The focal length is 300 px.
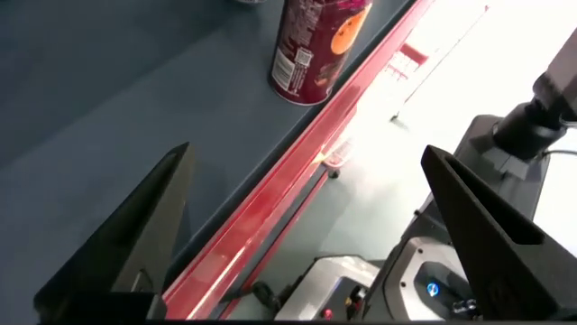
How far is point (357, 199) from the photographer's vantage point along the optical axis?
137.2 cm

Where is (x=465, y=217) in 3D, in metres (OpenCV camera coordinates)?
(0.060, 0.016, 0.099)

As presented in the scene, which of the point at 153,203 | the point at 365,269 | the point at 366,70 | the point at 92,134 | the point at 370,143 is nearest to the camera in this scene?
the point at 153,203

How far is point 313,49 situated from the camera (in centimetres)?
24.2

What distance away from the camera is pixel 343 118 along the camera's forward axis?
33.5cm

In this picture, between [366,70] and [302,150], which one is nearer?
[302,150]

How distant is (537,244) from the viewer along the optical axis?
8.3 centimetres

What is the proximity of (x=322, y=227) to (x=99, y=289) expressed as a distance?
122.9cm

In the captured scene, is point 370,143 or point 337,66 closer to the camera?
point 337,66

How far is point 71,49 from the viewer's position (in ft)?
0.889

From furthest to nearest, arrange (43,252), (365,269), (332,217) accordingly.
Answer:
(332,217), (365,269), (43,252)

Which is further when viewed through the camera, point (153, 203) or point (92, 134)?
point (92, 134)

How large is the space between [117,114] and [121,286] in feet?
0.721

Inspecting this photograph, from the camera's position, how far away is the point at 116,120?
24.5 cm

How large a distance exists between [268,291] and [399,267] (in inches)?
28.79

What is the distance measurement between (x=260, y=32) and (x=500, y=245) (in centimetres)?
31.4

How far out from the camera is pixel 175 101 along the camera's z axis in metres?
0.265

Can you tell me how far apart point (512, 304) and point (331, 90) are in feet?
0.828

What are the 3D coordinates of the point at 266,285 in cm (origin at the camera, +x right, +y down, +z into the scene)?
(-7.7, 42.5, 107.4)

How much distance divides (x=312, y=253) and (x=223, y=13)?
1.024 meters

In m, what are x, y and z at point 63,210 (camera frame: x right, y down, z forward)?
(-0.156, 0.029, 0.204)

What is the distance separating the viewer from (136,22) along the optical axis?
303mm

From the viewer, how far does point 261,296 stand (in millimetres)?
1034
